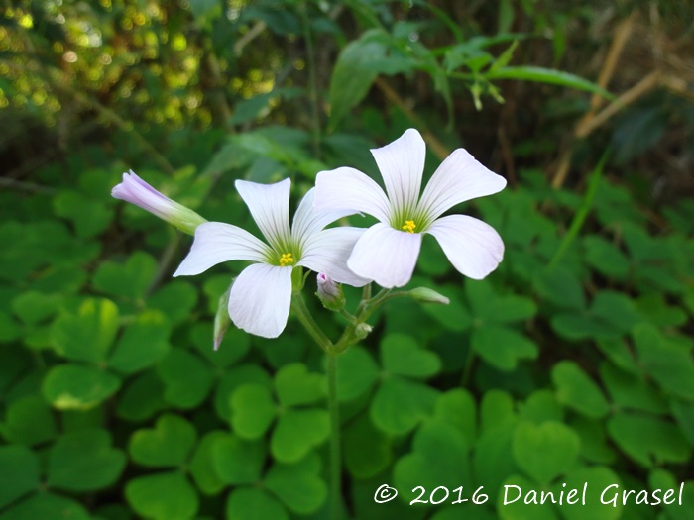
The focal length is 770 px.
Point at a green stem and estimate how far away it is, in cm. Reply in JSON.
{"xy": [334, 437], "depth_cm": 10.1}
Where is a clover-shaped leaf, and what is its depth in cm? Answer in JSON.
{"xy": [272, 484], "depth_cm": 11.9}
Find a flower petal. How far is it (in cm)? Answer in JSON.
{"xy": [220, 248], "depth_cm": 8.1}
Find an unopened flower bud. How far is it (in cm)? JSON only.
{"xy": [157, 203], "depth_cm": 8.6}
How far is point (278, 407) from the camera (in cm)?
12.8
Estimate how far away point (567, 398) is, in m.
0.13
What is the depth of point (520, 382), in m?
0.14
